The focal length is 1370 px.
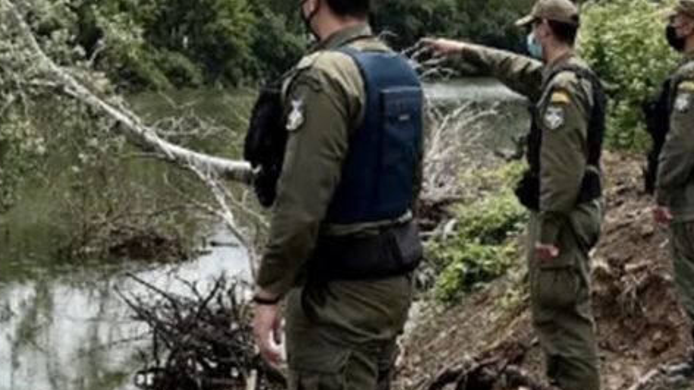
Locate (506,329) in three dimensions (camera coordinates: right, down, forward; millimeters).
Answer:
(888, 745, 7627)

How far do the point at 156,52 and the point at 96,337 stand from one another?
11055 mm

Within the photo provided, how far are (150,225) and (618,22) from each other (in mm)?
5351

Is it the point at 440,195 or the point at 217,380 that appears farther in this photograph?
the point at 440,195

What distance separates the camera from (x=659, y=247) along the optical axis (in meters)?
7.88

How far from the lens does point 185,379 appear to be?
29.8 feet

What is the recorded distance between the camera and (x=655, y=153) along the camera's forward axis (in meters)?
6.21

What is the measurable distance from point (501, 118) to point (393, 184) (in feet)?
61.5

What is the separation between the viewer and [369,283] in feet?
12.4

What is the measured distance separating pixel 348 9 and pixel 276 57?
25.2 m

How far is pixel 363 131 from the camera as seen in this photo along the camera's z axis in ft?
12.1

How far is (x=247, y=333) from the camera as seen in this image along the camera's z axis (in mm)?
9084

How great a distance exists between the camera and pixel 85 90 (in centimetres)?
1147

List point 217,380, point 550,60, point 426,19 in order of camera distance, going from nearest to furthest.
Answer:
point 550,60
point 217,380
point 426,19

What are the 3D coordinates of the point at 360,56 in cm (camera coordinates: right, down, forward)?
(4, -37, 370)

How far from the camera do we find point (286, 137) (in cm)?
373

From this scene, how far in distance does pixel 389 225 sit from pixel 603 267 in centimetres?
404

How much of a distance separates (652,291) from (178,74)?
18917mm

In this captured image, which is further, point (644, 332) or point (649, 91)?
point (649, 91)

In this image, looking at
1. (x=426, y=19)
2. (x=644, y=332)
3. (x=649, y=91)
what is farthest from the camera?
(x=426, y=19)

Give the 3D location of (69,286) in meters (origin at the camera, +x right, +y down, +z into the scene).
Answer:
(-2.61, 0.86, 13.15)

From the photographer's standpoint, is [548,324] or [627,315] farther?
[627,315]

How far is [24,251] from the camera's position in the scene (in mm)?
14927
